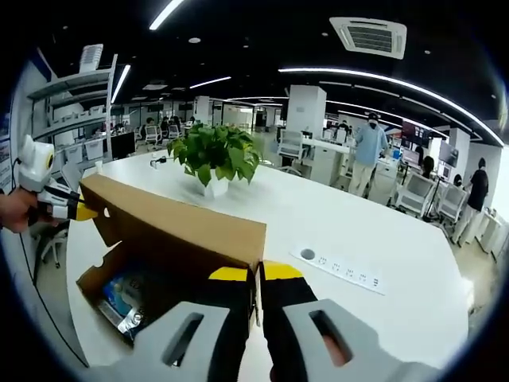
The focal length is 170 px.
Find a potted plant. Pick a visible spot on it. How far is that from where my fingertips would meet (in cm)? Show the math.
Where the fingertips would meet: at (269, 256), depth ≈ 12.8 cm
Potted plant: at (218, 153), depth ≈ 56.4 cm
Forward = object depth - fingertip depth = 56.4 - 12.8 = 43.6 cm
Right of the fingertips ≈ -13.9 cm
Down from the fingertips ≈ -17.7 cm
Straight-line distance = √(forward² + right² + down²) = √(43.6² + (-13.9)² + (-17.7)²) = 49.1 cm
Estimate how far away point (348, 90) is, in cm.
410.5
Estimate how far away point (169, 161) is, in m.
1.136
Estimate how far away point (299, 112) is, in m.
4.990
